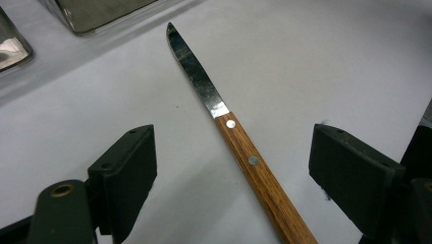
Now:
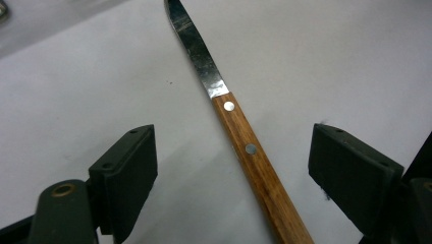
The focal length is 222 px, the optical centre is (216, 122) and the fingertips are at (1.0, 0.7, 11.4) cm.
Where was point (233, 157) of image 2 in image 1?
[238, 168]
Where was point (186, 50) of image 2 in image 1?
[189, 77]
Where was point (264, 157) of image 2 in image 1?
[265, 167]
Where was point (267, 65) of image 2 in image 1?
[261, 86]
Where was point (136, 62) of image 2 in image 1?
[145, 90]
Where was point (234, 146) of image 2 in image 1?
[238, 159]
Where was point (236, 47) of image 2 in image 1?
[233, 72]
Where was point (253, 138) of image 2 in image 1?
[254, 151]
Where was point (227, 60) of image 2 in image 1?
[226, 84]
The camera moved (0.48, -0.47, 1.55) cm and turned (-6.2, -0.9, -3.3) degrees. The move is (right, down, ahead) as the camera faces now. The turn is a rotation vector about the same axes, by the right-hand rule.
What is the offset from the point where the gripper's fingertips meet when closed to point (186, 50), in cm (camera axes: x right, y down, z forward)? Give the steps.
In image 1: (189, 77)
Lens distortion: small
With the camera's turn undone = (189, 77) rotated by (6.2, 0.9, 3.3) degrees = (195, 50)
Shift in x = 195 − 186 = 9 px, too small to triangulate
Estimated depth ≈ 14.8 cm
Right of the camera = (x − centre x) × depth ÷ focal length = (186 − 216) × 14.8 ÷ 222 = -2.0 cm
Down from the camera = (y − centre y) × depth ÷ focal length = (50 − 122) × 14.8 ÷ 222 = -4.8 cm
Offset = (right, down, depth) − fingertips = (-2.0, -4.8, 14.8) − (1.0, 0.7, 11.4) = (-3.0, -5.5, 3.4) cm
Between the fingers? no
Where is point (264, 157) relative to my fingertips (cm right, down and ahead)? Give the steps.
In image 1: (265, 167)
Lens distortion: small, but the point shifts too little to triangulate reliably
Estimated depth ≈ 12.0 cm
Right of the camera = (x − centre x) × depth ÷ focal length = (264 − 216) × 12.0 ÷ 222 = 2.6 cm
Down from the camera = (y − centre y) × depth ÷ focal length = (157 − 122) × 12.0 ÷ 222 = 1.9 cm
Offset = (right, down, depth) − fingertips = (2.6, 1.9, 12.0) − (1.0, 0.7, 11.4) = (1.6, 1.2, 0.6) cm
Between the fingers? maybe
